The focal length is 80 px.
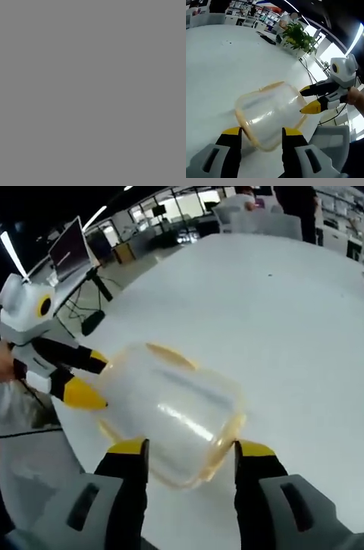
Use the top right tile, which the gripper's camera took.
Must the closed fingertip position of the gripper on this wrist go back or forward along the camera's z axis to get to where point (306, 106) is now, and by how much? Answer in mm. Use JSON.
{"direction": "forward", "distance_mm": 40}

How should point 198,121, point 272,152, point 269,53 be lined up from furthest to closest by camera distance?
1. point 269,53
2. point 272,152
3. point 198,121

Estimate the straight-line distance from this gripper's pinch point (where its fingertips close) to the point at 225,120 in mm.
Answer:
88

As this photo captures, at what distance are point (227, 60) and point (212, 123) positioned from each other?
0.733ft

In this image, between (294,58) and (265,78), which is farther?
(294,58)

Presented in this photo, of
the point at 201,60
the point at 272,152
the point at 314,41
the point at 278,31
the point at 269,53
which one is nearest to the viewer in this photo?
the point at 272,152

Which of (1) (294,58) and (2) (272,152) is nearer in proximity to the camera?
(2) (272,152)

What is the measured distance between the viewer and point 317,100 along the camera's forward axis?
156 millimetres

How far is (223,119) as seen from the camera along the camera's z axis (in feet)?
0.446

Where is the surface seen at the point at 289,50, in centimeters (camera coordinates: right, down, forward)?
(15.0, -36.2, 67.5)

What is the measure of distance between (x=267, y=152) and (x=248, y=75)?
0.242m

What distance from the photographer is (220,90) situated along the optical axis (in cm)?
16.9

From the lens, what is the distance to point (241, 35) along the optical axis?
444mm

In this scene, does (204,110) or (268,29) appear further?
(268,29)

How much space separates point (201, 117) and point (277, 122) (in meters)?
0.179

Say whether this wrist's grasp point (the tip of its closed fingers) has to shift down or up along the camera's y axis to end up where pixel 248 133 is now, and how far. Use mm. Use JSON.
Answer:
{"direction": "down", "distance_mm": 25}

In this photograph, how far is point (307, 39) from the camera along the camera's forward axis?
53.8cm

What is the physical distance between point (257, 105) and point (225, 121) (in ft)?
0.275

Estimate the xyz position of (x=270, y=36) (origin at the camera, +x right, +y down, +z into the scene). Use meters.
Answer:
(-0.036, -0.662, 0.822)

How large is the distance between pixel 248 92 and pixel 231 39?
0.389 metres

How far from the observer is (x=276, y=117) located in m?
0.180

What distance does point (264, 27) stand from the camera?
8.162 ft

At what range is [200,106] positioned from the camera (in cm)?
11.5

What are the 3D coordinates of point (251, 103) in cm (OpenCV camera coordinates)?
(-5.5, 3.3, 17.3)

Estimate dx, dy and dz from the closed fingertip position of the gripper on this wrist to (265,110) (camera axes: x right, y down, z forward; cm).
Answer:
(0.1, -0.5, 5.7)

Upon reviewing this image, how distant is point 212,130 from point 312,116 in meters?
0.383

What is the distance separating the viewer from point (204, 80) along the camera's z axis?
0.151m
